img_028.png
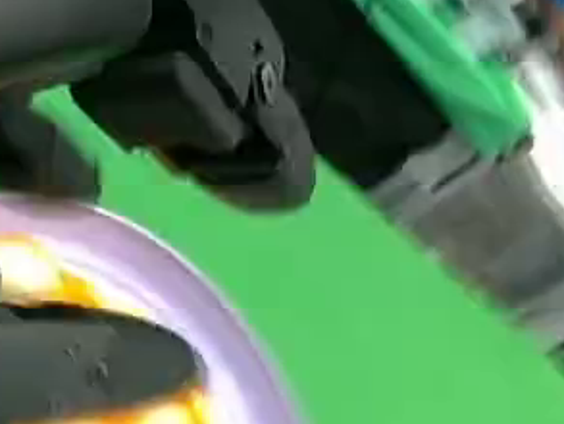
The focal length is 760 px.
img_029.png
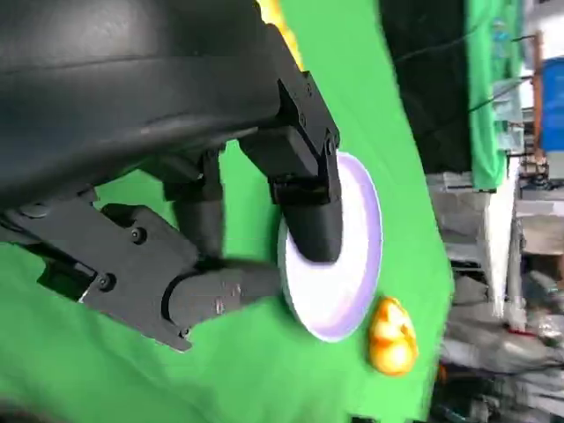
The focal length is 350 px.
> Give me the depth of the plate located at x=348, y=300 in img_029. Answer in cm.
40.9 cm
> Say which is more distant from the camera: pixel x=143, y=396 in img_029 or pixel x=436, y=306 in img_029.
pixel x=436, y=306 in img_029
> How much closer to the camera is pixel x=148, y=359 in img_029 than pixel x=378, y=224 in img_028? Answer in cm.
39.1 cm
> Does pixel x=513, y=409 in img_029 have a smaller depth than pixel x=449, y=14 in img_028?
no
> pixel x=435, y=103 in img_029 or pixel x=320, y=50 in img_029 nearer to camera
pixel x=320, y=50 in img_029
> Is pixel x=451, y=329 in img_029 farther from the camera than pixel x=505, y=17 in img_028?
yes
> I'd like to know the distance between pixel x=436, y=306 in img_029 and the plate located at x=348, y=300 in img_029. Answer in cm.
41.7 cm
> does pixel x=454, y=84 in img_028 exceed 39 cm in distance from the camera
yes
